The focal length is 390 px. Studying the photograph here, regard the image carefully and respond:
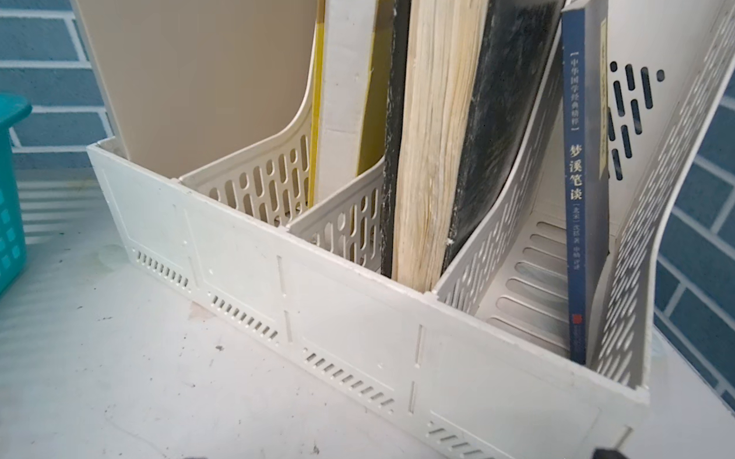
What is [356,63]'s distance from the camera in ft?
0.701

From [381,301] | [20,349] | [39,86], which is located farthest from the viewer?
[39,86]

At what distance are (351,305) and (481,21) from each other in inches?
4.75

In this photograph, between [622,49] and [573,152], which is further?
[622,49]

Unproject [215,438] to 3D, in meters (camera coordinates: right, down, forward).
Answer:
(-0.078, 0.101, 0.204)

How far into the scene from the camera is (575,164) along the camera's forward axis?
19.0cm

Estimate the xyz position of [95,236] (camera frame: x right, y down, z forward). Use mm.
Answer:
(-222, 6, 333)

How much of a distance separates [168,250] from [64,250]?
119 millimetres

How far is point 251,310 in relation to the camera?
239 millimetres

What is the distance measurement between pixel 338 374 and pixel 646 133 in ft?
0.978

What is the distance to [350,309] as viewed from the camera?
0.608 ft

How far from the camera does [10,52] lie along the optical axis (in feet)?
1.374

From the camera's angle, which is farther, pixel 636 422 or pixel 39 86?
pixel 39 86

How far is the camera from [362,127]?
0.230m

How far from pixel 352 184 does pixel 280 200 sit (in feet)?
0.283

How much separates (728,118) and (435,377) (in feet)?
0.942

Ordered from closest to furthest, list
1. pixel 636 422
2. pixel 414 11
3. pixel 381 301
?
1. pixel 636 422
2. pixel 414 11
3. pixel 381 301

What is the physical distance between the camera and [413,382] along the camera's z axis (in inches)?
7.25

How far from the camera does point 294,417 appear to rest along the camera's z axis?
213 millimetres

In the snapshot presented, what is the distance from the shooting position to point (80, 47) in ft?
1.367

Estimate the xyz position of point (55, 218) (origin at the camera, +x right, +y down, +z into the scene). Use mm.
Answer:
(-270, -8, 354)

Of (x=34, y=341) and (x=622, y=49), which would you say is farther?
(x=622, y=49)

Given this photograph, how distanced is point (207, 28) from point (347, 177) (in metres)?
0.123
